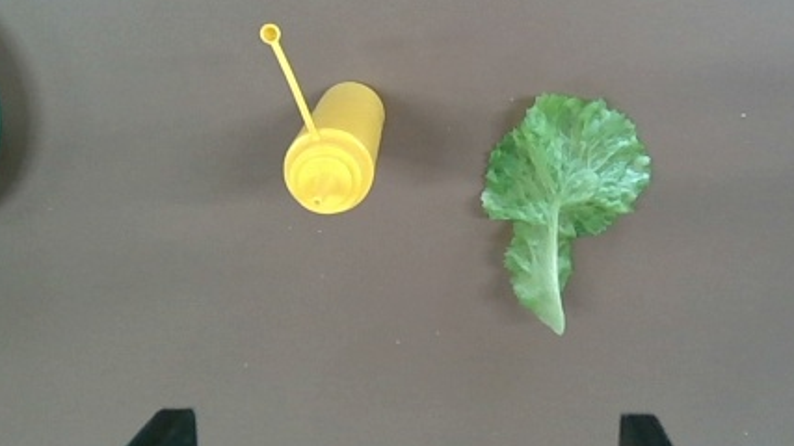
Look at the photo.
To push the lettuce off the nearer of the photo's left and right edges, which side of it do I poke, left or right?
left

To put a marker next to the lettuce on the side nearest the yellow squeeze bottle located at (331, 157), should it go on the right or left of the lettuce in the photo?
left

